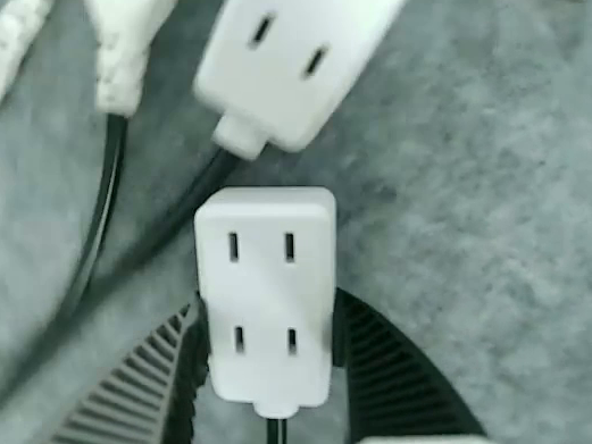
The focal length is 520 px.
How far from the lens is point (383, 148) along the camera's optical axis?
117 mm

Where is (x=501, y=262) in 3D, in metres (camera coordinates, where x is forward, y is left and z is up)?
(0.127, -0.049, -0.010)

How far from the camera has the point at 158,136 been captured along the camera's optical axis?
0.117 meters

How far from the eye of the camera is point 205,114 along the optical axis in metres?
0.117

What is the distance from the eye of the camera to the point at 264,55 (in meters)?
0.097

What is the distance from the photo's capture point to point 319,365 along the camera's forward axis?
0.112 meters

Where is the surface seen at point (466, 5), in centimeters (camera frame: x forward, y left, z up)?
(10.6, -3.4, 4.4)

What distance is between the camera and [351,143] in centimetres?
11.7

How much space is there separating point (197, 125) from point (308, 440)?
0.091 m

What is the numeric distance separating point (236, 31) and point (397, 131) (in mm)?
42

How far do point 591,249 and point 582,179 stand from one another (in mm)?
18

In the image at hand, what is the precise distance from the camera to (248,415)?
141 millimetres

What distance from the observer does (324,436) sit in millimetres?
145

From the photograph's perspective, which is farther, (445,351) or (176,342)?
(445,351)

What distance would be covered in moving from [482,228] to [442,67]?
39 mm

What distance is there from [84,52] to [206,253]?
51mm

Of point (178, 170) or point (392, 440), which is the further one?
point (178, 170)

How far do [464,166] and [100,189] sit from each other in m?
0.084

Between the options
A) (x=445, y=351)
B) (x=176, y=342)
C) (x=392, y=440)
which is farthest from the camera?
(x=445, y=351)

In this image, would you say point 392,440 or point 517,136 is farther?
point 517,136

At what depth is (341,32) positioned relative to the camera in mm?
97

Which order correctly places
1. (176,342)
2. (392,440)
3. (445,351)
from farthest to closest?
1. (445,351)
2. (176,342)
3. (392,440)

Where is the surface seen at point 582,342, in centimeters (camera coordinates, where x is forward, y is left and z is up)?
(13.5, -7.2, -3.0)
